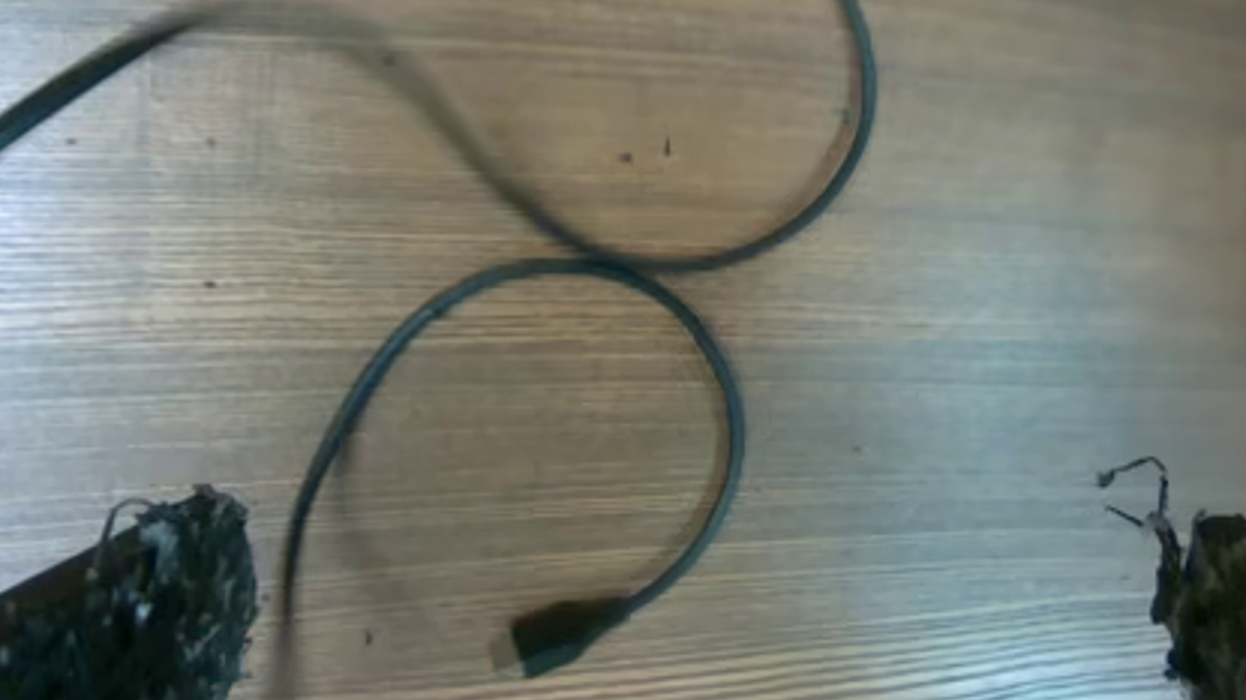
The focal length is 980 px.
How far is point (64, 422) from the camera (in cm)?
31.3
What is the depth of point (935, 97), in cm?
41.9
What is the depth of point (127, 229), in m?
0.32
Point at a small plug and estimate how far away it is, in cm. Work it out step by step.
Location: (550, 632)
Endpoints: (510, 652), (629, 609)
Size in pixels = √((629 - 510)² + (652 - 609)²) = 127 px
Physical size ≈ 4.6 cm
Distance = focal length · physical size / size in pixels = 980 · 4.6 / 127 = 35.5 cm
